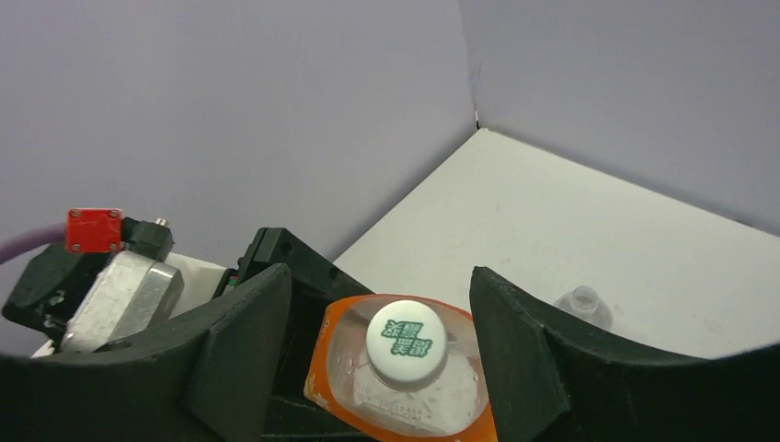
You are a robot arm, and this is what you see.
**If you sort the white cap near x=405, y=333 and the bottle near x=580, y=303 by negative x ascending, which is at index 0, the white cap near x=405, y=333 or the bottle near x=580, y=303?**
The bottle.

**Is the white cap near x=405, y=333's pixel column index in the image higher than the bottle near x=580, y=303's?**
No.

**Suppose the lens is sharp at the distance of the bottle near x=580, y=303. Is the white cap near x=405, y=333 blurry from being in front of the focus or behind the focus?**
In front of the focus.

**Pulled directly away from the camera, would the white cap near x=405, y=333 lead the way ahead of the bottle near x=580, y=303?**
No.

